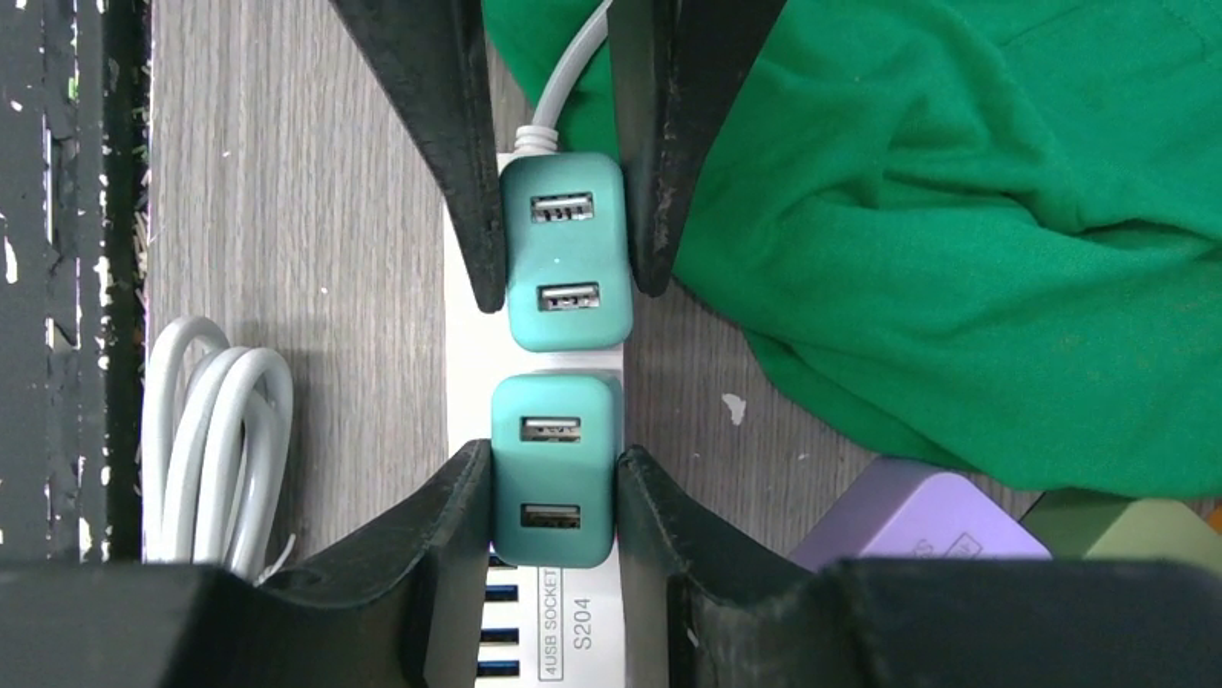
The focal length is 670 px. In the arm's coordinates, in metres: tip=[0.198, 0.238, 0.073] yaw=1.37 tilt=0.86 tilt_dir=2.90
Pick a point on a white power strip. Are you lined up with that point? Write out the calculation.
White power strip: pixel (565, 685)
Spot straight below the gripper: (551, 456)
Gap right in the image ≈ 0.005 m
Gap up in the image ≈ -0.069 m
Image right, in the arm's axes = (cos(yaw), sin(yaw)) = (cos(1.37), sin(1.37)) = (0.199, 0.980)
Image up, in the arm's axes = (-sin(yaw), cos(yaw)) = (-0.980, 0.199)
Move = gap right * image right + gap up * image up = 0.005 * (0.199, 0.980) + (-0.069) * (-0.980, 0.199) = (0.069, -0.009) m
Goal = tip + move = (0.198, 0.238) + (0.069, -0.009) = (0.267, 0.229) m
Length of the move = sqrt(0.069^2 + (-0.009)^2) = 0.070 m
Lined up (within 0.02 m)? 0.070 >= 0.02, so no
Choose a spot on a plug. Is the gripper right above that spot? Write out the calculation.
Plug: pixel (561, 190)
Spot straight below the gripper: (551, 456)
Gap right in the image ≈ 0.002 m
Gap up in the image ≈ 0.056 m
Image right, in the arm's axes = (cos(yaw), sin(yaw)) = (cos(1.37), sin(1.37)) = (0.199, 0.980)
Image up, in the arm's axes = (-sin(yaw), cos(yaw)) = (-0.980, 0.199)
Move = gap right * image right + gap up * image up = 0.002 * (0.199, 0.980) + 0.056 * (-0.980, 0.199) = (-0.054, 0.013) m
Goal = tip + move = (0.198, 0.238) + (-0.054, 0.013) = (0.144, 0.251) m
Length of the move = sqrt((-0.054)^2 + 0.013^2) = 0.056 m
Lined up (within 0.02 m)? 0.056 >= 0.02, so no
